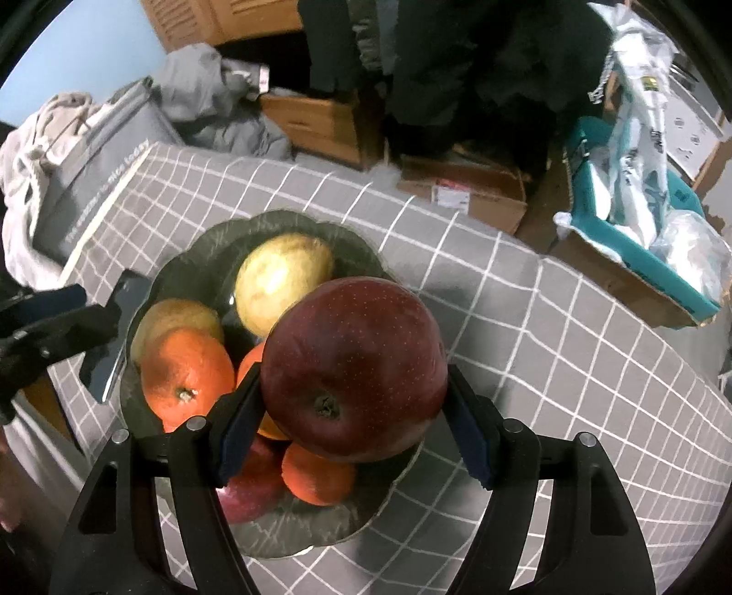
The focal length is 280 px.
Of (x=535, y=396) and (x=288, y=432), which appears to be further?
(x=535, y=396)

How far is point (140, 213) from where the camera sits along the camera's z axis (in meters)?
0.299

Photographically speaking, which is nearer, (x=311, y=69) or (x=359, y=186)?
(x=359, y=186)

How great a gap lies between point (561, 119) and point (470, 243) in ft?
1.054

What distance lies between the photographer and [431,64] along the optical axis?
0.259m

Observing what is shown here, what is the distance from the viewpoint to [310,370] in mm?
77

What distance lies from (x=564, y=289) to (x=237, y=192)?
1.040 feet

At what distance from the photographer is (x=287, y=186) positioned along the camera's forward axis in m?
0.252

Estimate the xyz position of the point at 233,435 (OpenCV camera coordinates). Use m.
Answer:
(-0.036, 0.042, 0.072)

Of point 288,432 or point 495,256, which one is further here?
point 495,256

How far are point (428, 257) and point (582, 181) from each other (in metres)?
0.280

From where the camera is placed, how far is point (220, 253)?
223 millimetres

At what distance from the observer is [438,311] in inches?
7.66

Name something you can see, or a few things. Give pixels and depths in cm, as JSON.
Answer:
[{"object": "dark red apple", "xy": [355, 366], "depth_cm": 7.3}]

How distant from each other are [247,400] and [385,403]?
46 mm

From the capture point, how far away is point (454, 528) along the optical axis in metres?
0.127

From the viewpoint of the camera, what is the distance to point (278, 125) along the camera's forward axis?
2.318 feet

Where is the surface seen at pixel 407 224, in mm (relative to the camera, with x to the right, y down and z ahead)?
(42, -57, 215)
